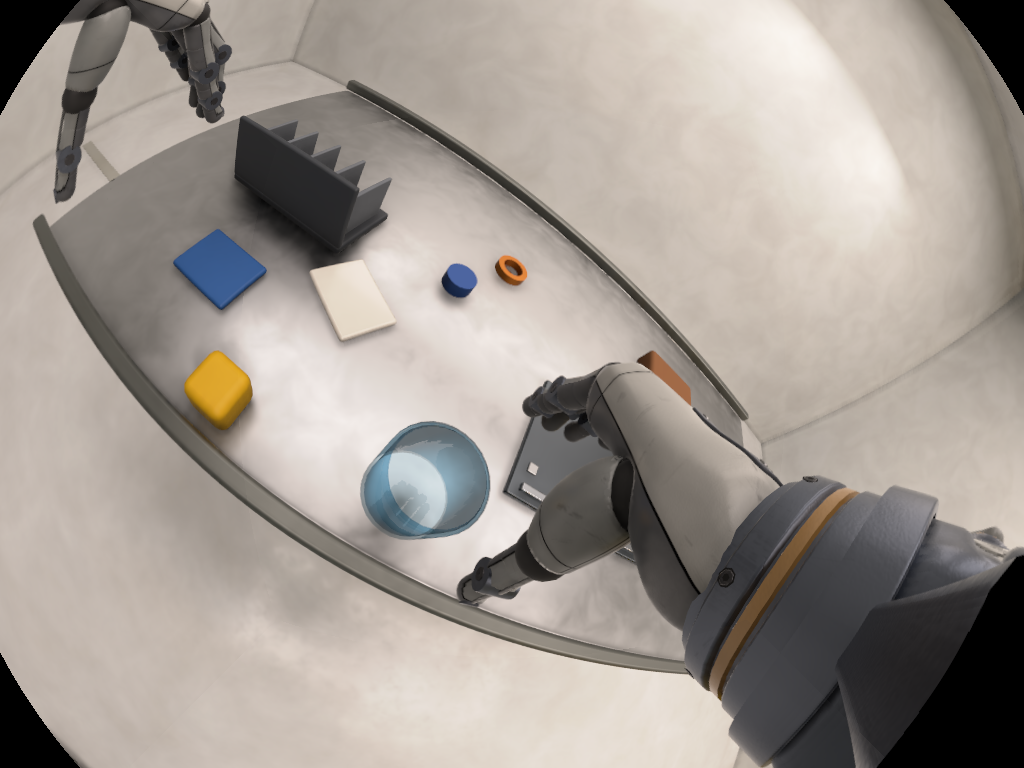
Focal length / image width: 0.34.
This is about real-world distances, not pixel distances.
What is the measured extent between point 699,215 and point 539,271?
2.236 meters

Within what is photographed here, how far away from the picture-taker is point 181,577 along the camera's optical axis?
1.861 ft

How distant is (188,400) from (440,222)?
42.3 centimetres

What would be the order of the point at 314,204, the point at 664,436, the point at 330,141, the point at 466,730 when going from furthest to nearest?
the point at 466,730 → the point at 330,141 → the point at 314,204 → the point at 664,436

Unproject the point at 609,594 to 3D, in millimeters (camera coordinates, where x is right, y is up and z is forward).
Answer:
(123, -266, 374)

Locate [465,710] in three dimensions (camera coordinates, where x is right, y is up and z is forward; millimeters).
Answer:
(-162, -1140, 830)

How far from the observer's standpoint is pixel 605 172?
2.105 metres

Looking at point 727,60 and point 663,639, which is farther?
point 727,60

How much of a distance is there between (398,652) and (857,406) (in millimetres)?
4354

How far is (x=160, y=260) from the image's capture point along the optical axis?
22.4cm

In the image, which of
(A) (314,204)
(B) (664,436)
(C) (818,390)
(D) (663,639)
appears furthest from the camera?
(C) (818,390)

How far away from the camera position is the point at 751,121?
142.4 centimetres

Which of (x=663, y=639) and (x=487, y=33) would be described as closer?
(x=663, y=639)

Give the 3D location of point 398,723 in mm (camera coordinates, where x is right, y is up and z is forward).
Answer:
(-368, -1100, 701)

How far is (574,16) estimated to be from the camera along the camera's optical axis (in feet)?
4.280

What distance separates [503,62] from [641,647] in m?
2.907

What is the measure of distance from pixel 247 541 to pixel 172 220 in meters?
0.917

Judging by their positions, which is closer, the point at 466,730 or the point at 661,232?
the point at 466,730

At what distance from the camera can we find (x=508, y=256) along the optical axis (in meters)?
0.525

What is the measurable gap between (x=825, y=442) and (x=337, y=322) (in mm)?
4219

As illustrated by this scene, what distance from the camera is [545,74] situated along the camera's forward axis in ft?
5.530

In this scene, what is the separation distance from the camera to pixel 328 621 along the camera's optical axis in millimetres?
779

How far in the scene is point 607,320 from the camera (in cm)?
63.5
